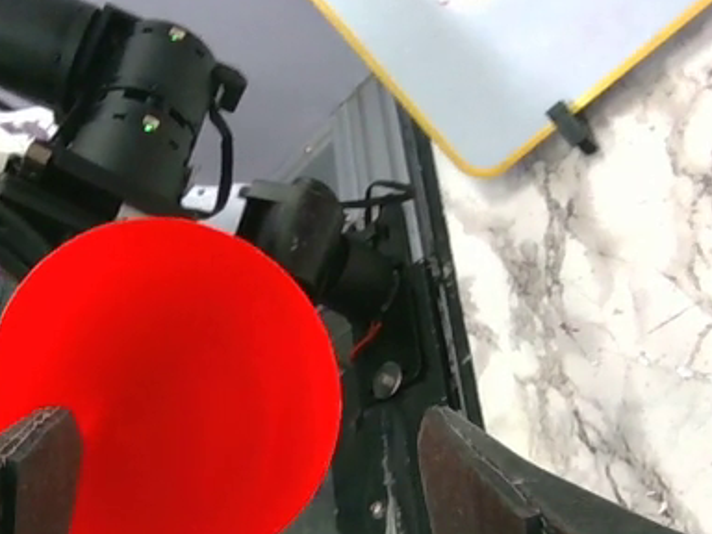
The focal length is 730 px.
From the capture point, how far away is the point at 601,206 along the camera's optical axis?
49.7 centimetres

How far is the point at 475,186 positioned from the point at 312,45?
0.945 ft

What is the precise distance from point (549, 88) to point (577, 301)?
14.9cm

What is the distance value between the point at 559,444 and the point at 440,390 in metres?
0.112

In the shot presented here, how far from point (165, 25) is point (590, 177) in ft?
0.979

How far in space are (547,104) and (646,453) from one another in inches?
9.67

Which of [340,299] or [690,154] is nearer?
[690,154]

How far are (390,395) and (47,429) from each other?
1.515ft

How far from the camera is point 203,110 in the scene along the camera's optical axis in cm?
37.6

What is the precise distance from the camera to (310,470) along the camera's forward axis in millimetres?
174

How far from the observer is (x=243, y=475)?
16.7 cm

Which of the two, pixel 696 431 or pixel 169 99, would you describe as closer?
pixel 169 99

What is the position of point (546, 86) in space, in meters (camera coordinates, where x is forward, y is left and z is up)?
(0.520, -0.127, 0.121)

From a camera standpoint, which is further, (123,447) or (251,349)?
(251,349)

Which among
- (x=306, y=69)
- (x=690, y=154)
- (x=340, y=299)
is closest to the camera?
(x=690, y=154)

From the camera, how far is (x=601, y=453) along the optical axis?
42.0 centimetres

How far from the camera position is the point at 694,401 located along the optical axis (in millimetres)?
393

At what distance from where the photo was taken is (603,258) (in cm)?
47.8

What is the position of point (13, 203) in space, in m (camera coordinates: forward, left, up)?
(0.292, 0.143, 0.027)

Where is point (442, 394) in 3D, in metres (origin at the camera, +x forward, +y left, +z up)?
(0.533, -0.062, -0.093)

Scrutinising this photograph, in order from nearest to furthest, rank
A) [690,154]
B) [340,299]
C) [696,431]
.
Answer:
[696,431], [690,154], [340,299]

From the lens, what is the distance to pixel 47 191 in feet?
0.991

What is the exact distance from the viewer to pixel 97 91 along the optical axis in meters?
0.354
